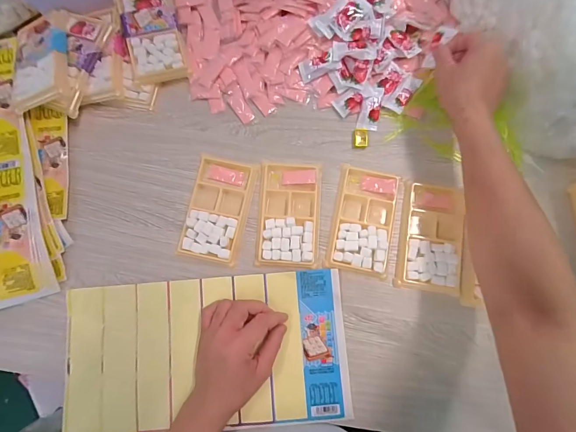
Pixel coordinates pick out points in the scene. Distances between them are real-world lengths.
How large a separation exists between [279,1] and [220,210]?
0.991 ft

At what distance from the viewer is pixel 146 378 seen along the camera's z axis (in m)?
0.396

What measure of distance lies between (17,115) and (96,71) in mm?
116

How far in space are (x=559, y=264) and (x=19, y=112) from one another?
63.4cm

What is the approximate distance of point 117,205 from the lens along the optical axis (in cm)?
43.4

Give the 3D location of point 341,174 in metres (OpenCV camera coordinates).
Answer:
(0.071, -0.055, 0.436)

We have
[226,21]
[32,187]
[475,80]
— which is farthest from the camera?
[226,21]

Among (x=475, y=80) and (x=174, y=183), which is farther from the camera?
(x=174, y=183)

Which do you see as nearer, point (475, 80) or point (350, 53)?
point (475, 80)

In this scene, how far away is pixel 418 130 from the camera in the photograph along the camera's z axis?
1.466ft

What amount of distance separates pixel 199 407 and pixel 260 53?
1.446 ft

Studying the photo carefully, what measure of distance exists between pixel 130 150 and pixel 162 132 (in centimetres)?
4.9

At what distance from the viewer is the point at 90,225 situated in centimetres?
42.9

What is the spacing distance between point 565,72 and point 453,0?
7.62 inches

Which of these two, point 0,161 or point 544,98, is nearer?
point 544,98

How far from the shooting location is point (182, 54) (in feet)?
1.494

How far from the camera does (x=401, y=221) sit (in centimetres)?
42.2

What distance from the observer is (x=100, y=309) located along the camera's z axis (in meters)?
0.403

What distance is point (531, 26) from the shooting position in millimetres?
365

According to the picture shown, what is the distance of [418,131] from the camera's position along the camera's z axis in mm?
447

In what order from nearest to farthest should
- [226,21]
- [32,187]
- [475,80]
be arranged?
[475,80], [32,187], [226,21]

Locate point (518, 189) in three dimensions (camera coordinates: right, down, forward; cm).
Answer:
(22.3, -2.6, 31.9)

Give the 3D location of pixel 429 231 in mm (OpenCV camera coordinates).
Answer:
(179, 20, 416)
